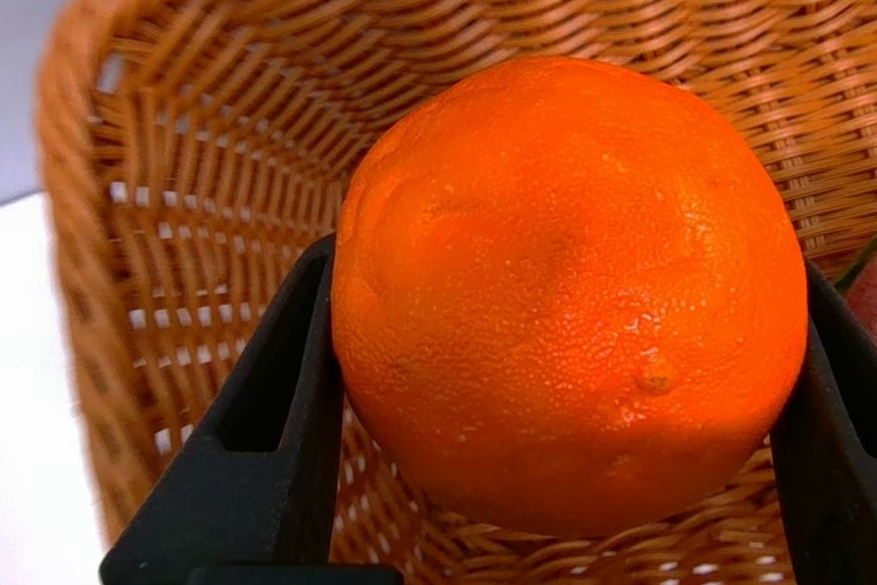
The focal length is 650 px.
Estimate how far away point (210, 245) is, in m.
0.153
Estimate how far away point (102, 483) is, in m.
0.124
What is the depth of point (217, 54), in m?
0.148
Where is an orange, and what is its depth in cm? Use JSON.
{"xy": [570, 313], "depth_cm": 7.0}
